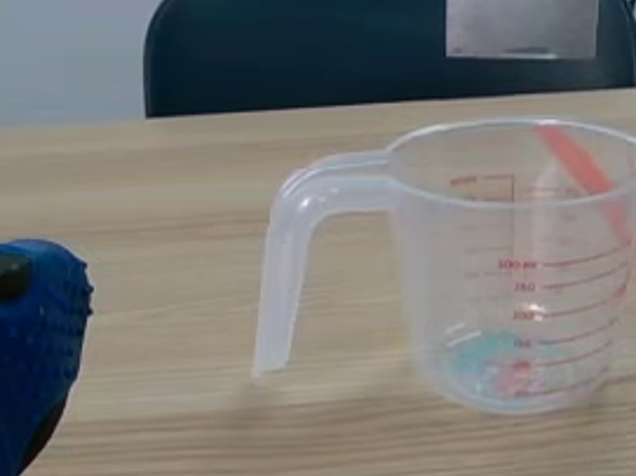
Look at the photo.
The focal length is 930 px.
Question: whats closer to the camera the surface at (632,411) or the surface at (268,162)
Answer: The surface at (632,411)

Question: Which object, the surface at (536,409) or the surface at (59,24), has more distance to the camera?
Answer: The surface at (59,24)

Question: What distance separates the surface at (456,458) from the surface at (536,409)?
Answer: 0.034 metres

Question: Quick one: the surface at (623,404) nearer the lens than the surface at (282,132)? (yes/no)
Answer: Yes

Question: Find out if the surface at (456,458) is farther than 0.5 metres from the camera
(yes/no)
Answer: No

